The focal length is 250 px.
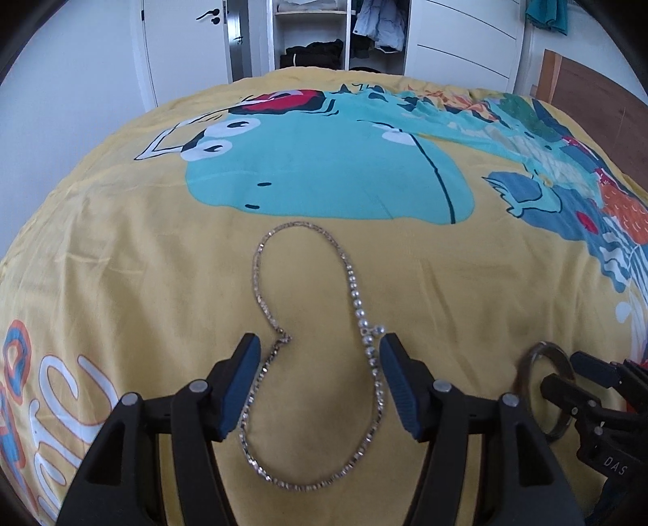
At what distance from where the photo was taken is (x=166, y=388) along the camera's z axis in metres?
0.106

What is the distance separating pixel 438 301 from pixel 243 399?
0.120 metres

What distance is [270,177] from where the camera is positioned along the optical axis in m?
0.218

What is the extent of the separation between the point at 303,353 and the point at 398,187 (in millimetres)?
169

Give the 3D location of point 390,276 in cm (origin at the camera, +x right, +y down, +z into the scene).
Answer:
(4.3, 0.3, 14.9)

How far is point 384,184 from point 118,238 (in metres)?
0.251

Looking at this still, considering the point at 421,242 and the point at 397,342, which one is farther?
the point at 421,242

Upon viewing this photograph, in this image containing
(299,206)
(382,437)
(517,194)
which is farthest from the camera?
(517,194)

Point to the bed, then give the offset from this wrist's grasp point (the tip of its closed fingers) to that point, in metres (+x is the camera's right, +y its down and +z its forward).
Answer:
[121,251], offset (-0.169, -0.053, 0.030)

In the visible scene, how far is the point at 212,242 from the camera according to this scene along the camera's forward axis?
0.547 ft

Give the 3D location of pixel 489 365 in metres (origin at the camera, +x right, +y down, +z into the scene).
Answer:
(0.099, 0.055, 0.114)

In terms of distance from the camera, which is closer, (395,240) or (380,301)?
(380,301)

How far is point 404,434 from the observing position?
9.7 cm

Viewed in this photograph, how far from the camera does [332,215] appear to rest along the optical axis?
0.599 feet

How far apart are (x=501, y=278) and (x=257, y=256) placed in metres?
0.177

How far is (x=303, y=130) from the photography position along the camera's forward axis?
11.56 inches

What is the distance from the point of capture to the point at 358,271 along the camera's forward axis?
0.152 meters

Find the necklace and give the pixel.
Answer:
(307,356)

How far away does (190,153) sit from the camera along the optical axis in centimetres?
26.3
